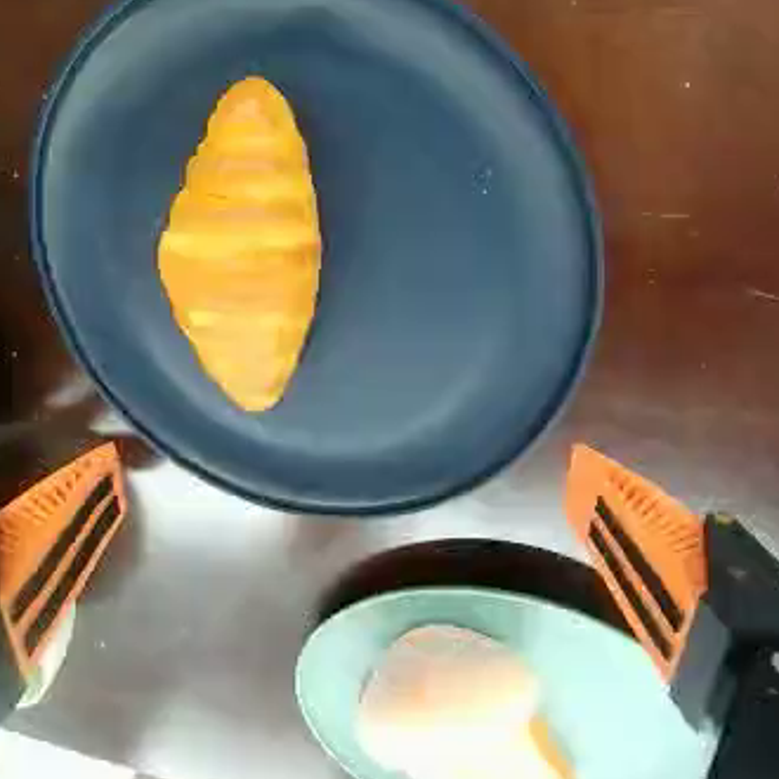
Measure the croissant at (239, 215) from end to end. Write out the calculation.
Physical size: about 13.5 cm
Opposite edges: (239, 81), (239, 407)
Apparent size = 407 - 81 = 326 px
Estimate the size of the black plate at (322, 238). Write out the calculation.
Physical size: about 24.4 cm
Opposite edges: (102, 18), (527, 443)
Apparent size = sqrt((527 - 102)^2 + (443 - 18)^2) = 601 px
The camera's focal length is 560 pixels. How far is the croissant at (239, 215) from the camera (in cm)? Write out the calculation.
Depth = focal length * physical size / apparent size = 560 * 13.5 / 326 = 23.2 cm
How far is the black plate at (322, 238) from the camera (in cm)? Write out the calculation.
Depth = focal length * physical size / apparent size = 560 * 24.4 / 601 = 22.7 cm
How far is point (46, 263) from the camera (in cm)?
27.1
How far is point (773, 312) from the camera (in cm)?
21.5
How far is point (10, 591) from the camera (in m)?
0.122
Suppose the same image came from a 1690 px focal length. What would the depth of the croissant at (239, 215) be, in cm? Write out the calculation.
Depth = focal length * physical size / apparent size = 1690 * 13.5 / 326 = 70.0 cm
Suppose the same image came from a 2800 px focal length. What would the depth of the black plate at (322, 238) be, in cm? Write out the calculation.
Depth = focal length * physical size / apparent size = 2800 * 24.4 / 601 = 113.7 cm
